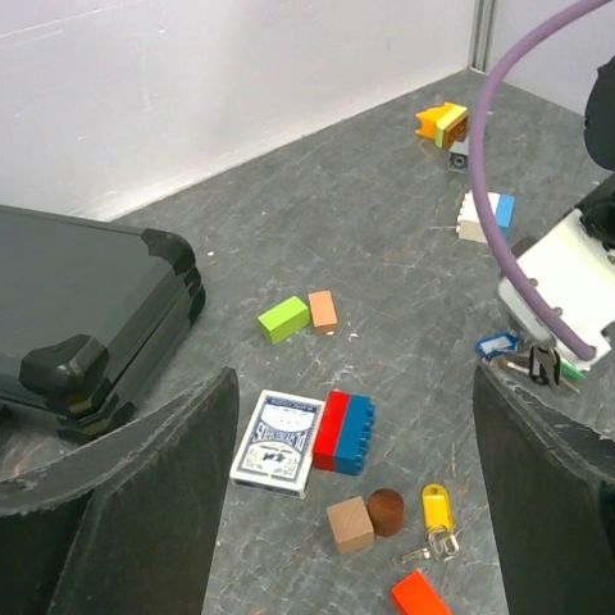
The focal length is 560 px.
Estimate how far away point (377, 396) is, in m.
0.542
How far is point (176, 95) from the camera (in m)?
0.739
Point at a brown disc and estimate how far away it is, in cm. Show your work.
Location: (385, 505)
Opposite edges: (386, 488), (386, 536)
Size in the image = 536 - 488 = 48 px
Actual size ≈ 3.7 cm
Distance from the camera = focal length · actual size / size in the image = 560 · 3.7 / 48 = 43.2 cm
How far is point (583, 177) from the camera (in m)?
0.784
